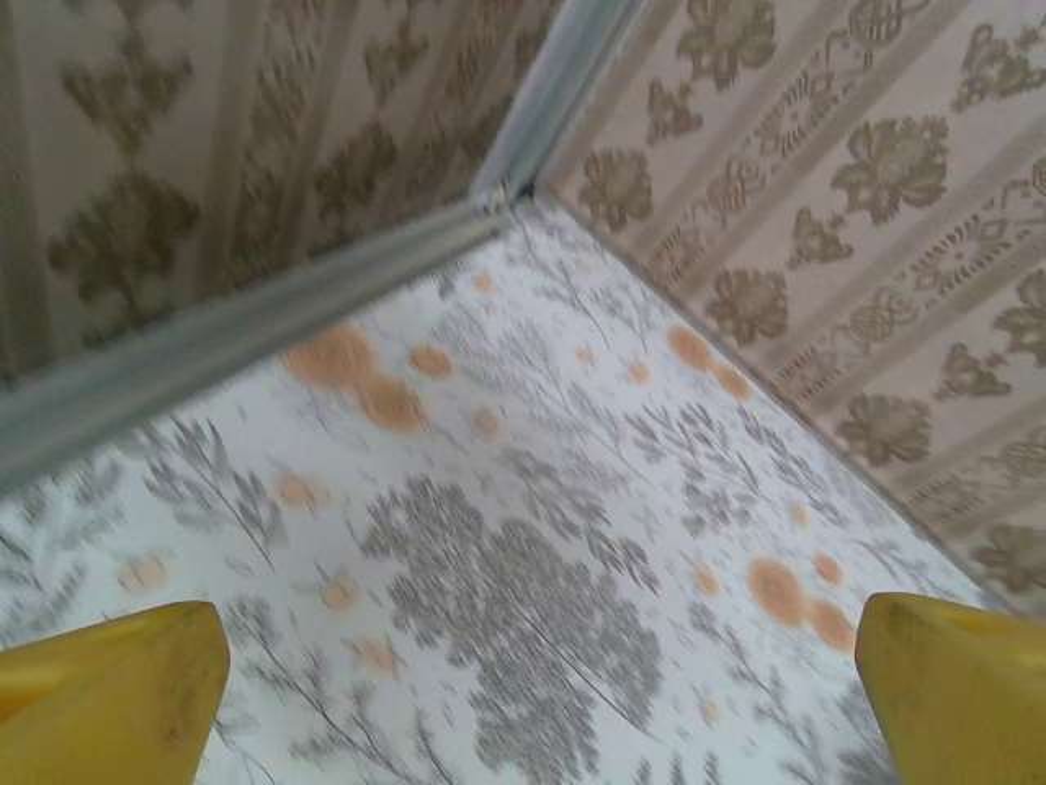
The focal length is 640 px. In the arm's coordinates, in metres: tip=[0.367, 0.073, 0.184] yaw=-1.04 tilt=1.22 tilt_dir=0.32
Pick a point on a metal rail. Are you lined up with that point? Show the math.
Metal rail: pixel (245, 319)
Spot straight below the gripper: below the picture
Offset right in the picture ≈ -0.067 m
Offset up in the picture ≈ 0.192 m
Picture right, in the arm's axes = (cos(yaw), sin(yaw)) = (cos(-1.04), sin(-1.04)) = (0.506, -0.862)
Picture up, in the arm's axes = (-sin(yaw), cos(yaw)) = (0.862, 0.506)
Move = offset right × picture right + offset up × picture up = -0.067 × (0.506, -0.862) + 0.192 × (0.862, 0.506) = (0.132, 0.155) m
Target = tip + move = (0.367, 0.073) + (0.132, 0.155) = (0.499, 0.228) m
Length of the move = √(0.132² + 0.155²) = 0.204 m
Lined up (within 0.02 m)? 0.204 ≥ 0.02, so no
